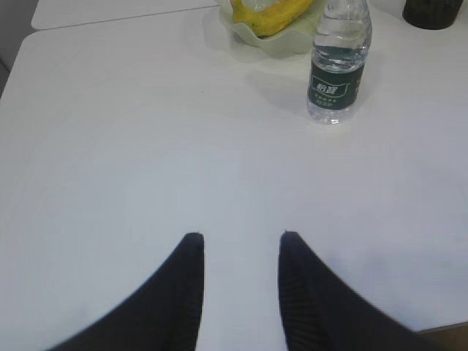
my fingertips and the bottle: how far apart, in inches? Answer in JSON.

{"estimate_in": 12.7}

